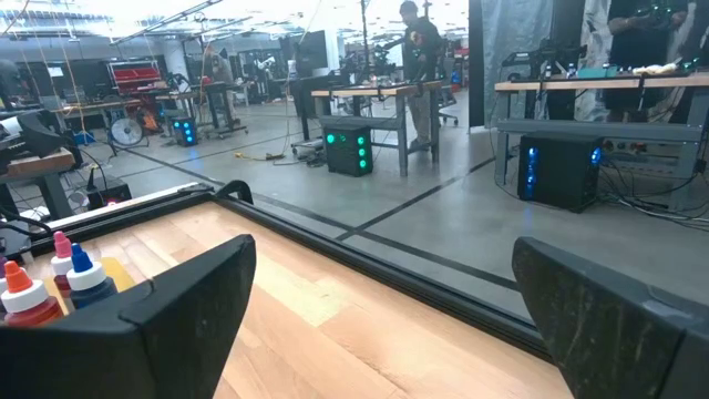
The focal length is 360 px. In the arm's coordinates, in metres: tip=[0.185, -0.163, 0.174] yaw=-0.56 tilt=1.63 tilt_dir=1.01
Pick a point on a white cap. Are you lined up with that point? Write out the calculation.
White cap: pixel (86, 278)
Spot straight below the gripper: below the picture
Gap right in the picture ≈ -0.261 m
Gap up in the picture ≈ 0.185 m
Picture right, in the arm's axes = (cos(yaw), sin(yaw)) = (cos(-0.56), sin(-0.56)) = (0.847, -0.531)
Picture up, in the arm's axes = (-sin(yaw), cos(yaw)) = (0.531, 0.847)
Move = gap right × picture right + gap up × picture up = -0.261 × (0.847, -0.531) + 0.185 × (0.531, 0.847) = (-0.123, 0.295) m
Goal = tip + move = (0.185, -0.163) + (-0.123, 0.295) = (0.062, 0.132) m
Distance to move = √((-0.123)² + 0.295²) = 0.320 m
Lined up (within 0.02 m)? 0.320 ≥ 0.02, so no
